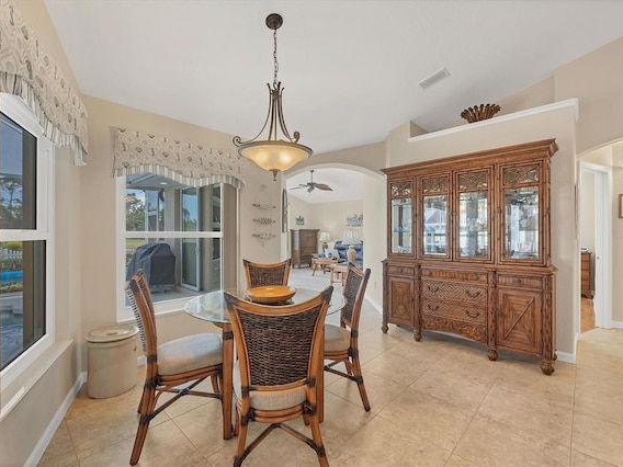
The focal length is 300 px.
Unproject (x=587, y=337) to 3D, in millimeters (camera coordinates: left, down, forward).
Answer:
(-3431, 1290, 3721)

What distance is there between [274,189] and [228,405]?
3.11 metres

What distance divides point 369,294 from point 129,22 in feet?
17.0

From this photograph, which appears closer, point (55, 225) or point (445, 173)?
point (55, 225)

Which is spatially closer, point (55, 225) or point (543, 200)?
point (55, 225)

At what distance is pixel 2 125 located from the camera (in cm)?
177

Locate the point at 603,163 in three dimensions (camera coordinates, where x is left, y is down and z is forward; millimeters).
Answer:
(-3971, -945, 4063)

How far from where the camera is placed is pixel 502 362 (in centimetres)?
301

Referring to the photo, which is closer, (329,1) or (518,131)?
(329,1)

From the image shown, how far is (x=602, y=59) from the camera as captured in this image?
3.16m

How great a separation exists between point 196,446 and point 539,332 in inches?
120

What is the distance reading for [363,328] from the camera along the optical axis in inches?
163

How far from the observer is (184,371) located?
189 centimetres

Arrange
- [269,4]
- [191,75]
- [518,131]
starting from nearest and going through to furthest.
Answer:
[269,4] < [191,75] < [518,131]

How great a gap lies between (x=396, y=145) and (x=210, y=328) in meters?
3.47

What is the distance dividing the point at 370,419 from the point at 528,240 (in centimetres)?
237

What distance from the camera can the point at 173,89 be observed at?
113 inches

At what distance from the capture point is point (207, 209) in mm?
3857

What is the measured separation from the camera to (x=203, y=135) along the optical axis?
3632mm

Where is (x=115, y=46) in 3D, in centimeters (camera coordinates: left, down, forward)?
(148, -141, 227)

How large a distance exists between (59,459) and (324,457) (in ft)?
5.09

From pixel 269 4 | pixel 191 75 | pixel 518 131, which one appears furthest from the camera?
pixel 518 131

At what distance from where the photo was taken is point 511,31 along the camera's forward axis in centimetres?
265
